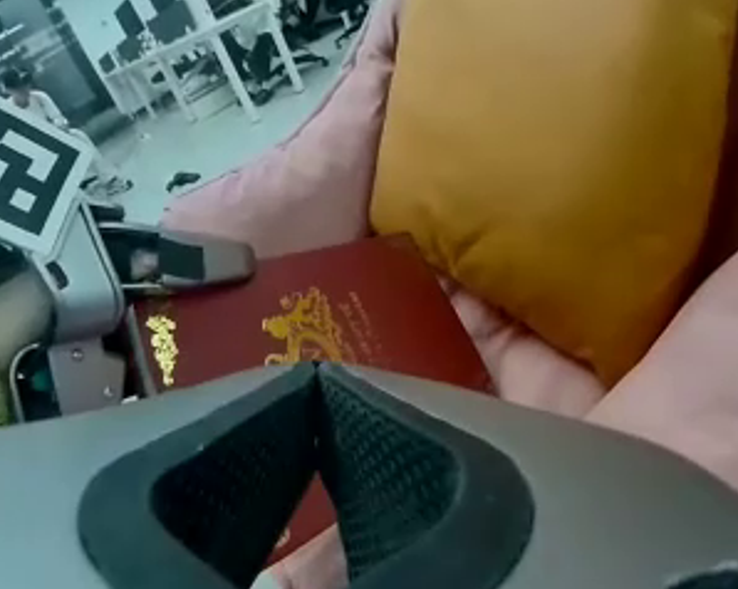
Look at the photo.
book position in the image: (308, 318)
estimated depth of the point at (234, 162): 1.953 meters.
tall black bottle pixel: Not in this picture.
